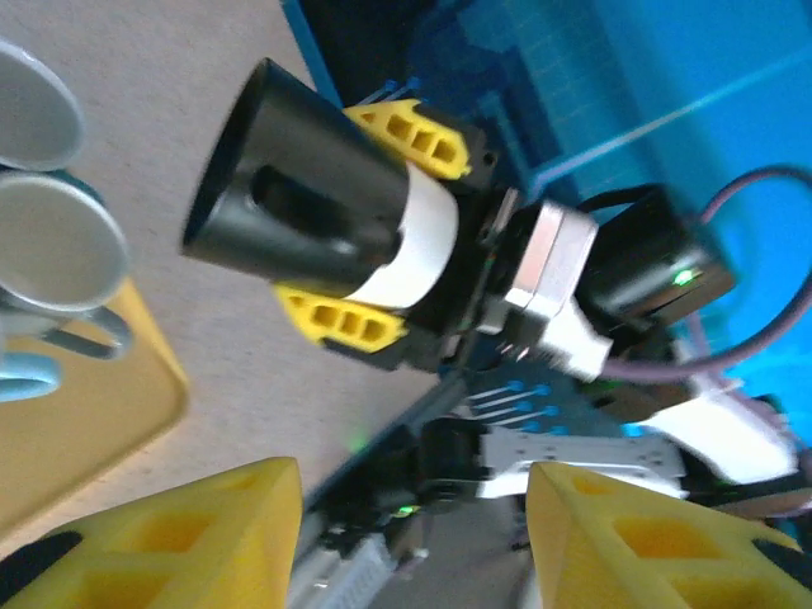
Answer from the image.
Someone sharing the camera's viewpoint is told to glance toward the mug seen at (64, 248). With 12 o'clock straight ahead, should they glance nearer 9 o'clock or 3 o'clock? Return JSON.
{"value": "9 o'clock"}
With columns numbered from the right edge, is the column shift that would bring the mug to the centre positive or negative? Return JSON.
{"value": "negative"}
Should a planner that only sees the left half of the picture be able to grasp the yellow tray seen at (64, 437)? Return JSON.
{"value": "yes"}
